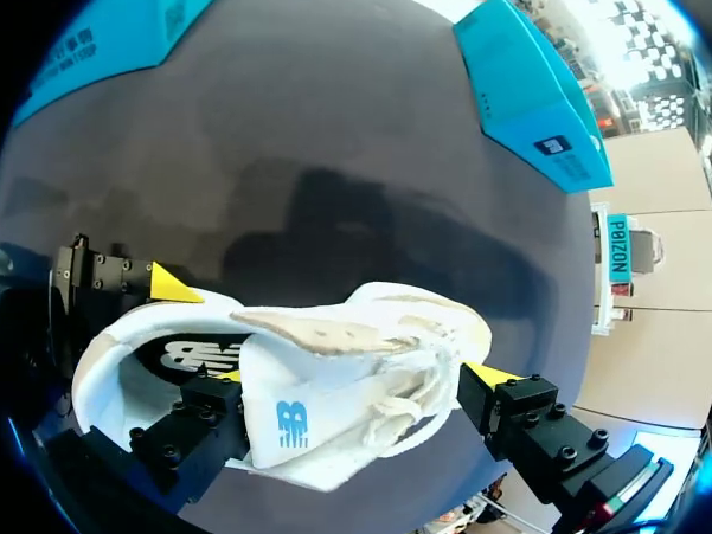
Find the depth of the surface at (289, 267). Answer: 18.4cm
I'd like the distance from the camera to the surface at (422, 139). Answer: 23.8cm
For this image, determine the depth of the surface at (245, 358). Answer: 8.3cm
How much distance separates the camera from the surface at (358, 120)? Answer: 20.9cm
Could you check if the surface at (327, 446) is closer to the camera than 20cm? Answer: yes
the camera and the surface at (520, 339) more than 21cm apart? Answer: yes
